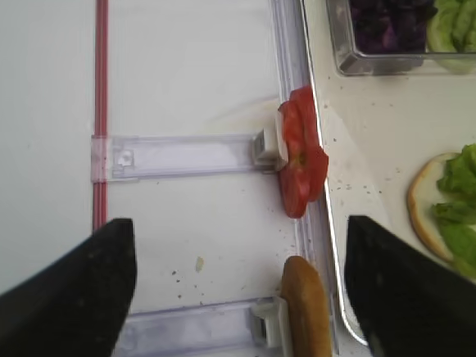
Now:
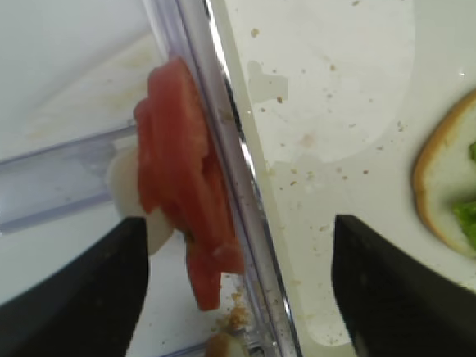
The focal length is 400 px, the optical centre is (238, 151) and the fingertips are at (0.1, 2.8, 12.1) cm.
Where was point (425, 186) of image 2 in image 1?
[414, 199]
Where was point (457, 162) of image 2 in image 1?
[430, 188]
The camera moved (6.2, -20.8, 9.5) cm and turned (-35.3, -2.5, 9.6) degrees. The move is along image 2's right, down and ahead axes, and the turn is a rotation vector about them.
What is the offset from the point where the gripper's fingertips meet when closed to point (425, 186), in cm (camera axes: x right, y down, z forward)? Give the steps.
In image 1: (414, 199)
Lens distortion: small
Without the rotation = (414, 199) rotated by (35.3, 2.5, -9.6) degrees = (449, -107)
Shift in y = -107 - 186 = -293 px
Pixels from centre = -107 - 151 = -258 px
Depth = (focal length · move down - pixels from centre · move ahead) / shift = (400 · (-20.8) - (-258) · 9.5) / (-293) = (-8320 - (-2451)) / (-293) = -5869 / (-293) = 20.0 cm
Right of the camera ≈ 9.2 cm
Down from the camera ≈ 1.7 cm
From the fingertips = (right, down, depth) - fingertips = (9.2, 1.7, 20.0) - (0.1, 2.8, 12.1) = (9.1, -1.1, 7.9) cm
Between the fingers? no
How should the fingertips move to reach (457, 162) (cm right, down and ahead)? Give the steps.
In image 1: (430, 188)
Lens distortion: small
Without the rotation = (430, 188) rotated by (35.3, 2.5, -9.6) degrees = (470, -127)
Shift in y = -127 - 162 = -289 px
Pixels from centre = -127 - 151 = -278 px
Depth = (focal length · move down - pixels from centre · move ahead) / shift = (400 · (-20.8) - (-278) · 9.5) / (-289) = (-8320 - (-2641)) / (-289) = -5679 / (-289) = 19.7 cm
Right of the camera = (x - centre x) · depth / focal length = (457 - 238) · 19.7 / 400 = 10.8 cm
Down from the camera = (y - centre y) · depth / focal length = (162 - 151) · 19.7 / 400 = 0.5 cm
From the fingertips = (right, down, depth) - fingertips = (10.8, 0.5, 19.7) - (0.1, 2.8, 12.1) = (10.7, -2.3, 7.6) cm
Between the fingers? no
